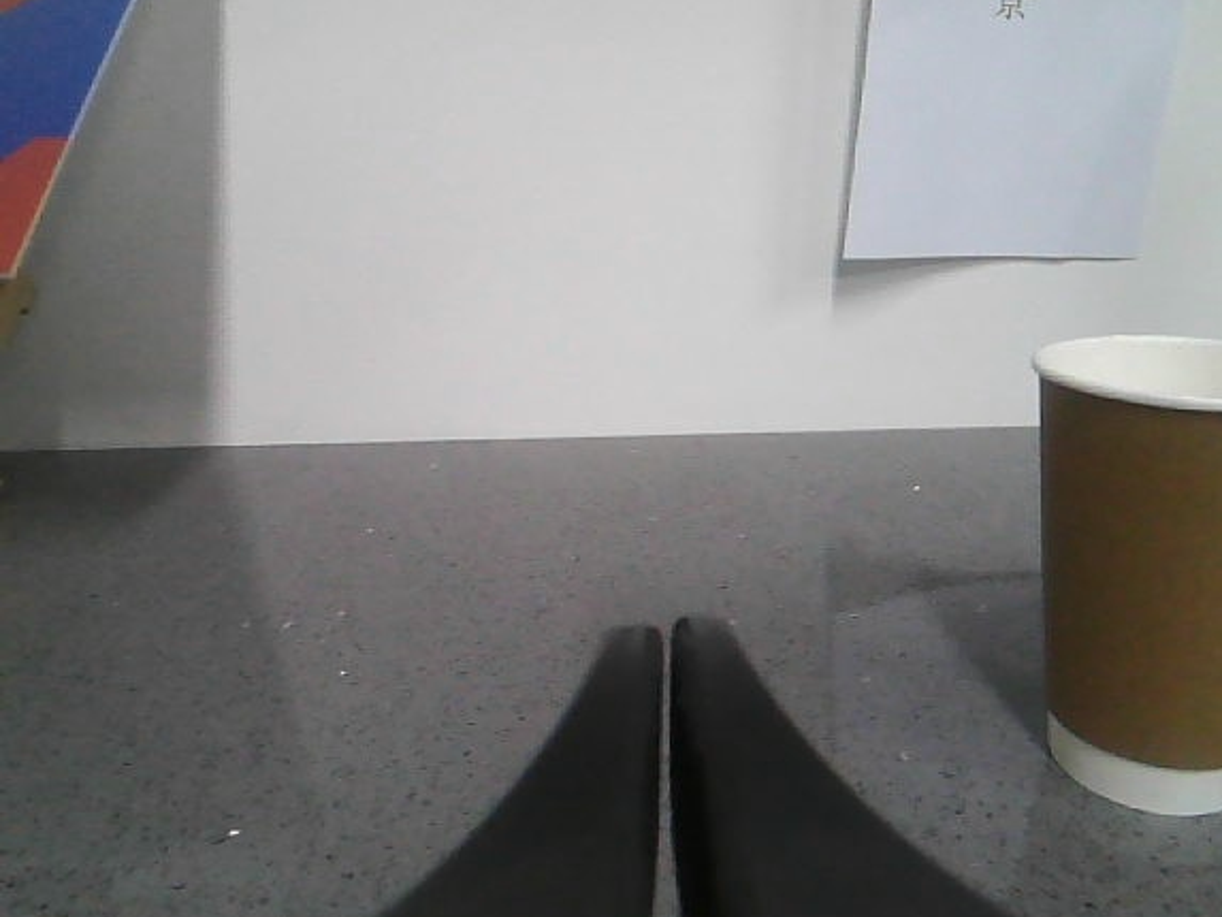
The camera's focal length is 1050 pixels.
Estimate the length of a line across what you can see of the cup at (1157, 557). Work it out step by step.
Actual size ≈ 14.7 cm
Opposite edges: (1103, 796), (1207, 339)
Size in pixels = √((1207 - 1103)² + (796 - 339)²) = 469 px
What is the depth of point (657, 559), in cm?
49.1
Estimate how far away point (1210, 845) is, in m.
0.296
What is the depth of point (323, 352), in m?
0.659
